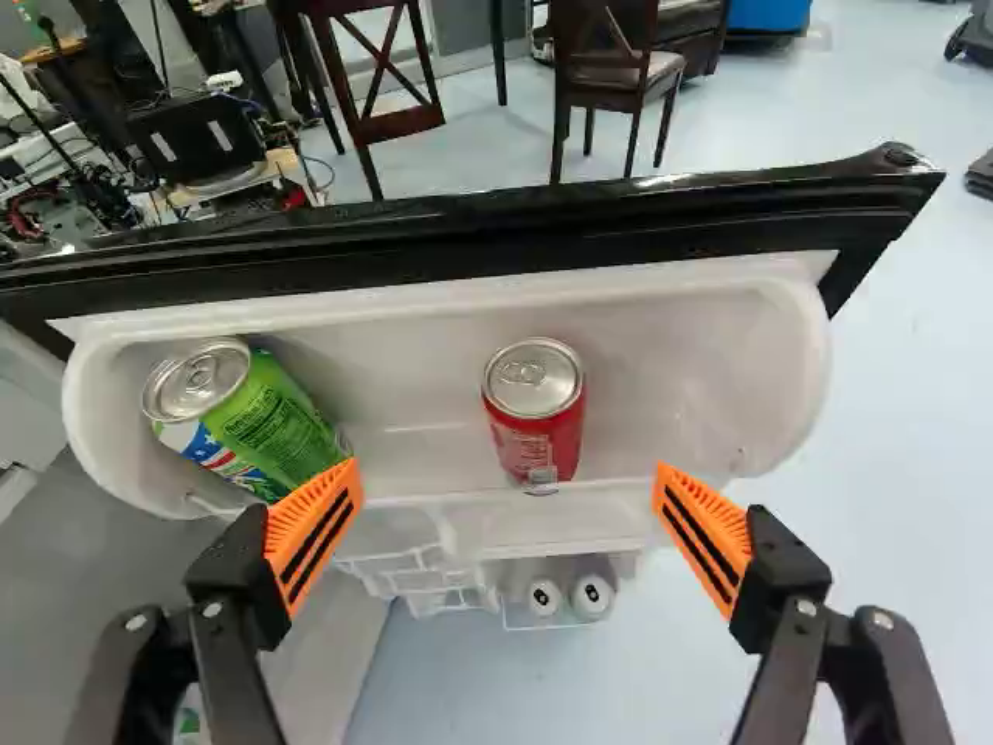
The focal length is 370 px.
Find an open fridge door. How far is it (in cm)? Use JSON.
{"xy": [512, 232], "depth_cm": 16.3}
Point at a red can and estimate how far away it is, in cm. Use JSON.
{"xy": [534, 419], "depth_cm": 18.2}
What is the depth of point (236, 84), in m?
1.085
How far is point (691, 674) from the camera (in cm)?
65.9
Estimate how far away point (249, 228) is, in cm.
16.0
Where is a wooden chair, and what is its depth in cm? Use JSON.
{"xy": [618, 67], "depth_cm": 135.4}
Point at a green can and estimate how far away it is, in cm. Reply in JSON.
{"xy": [275, 429], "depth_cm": 19.9}
